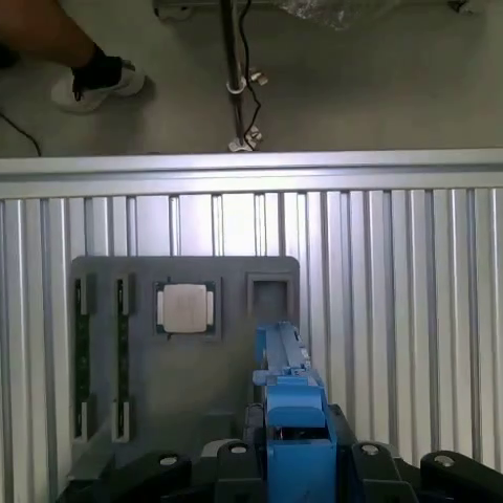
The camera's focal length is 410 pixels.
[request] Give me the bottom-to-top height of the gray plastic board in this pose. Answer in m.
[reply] Approx. 0.036 m
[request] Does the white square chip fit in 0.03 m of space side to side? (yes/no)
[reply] No
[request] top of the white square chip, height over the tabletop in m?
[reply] Approx. 0.025 m
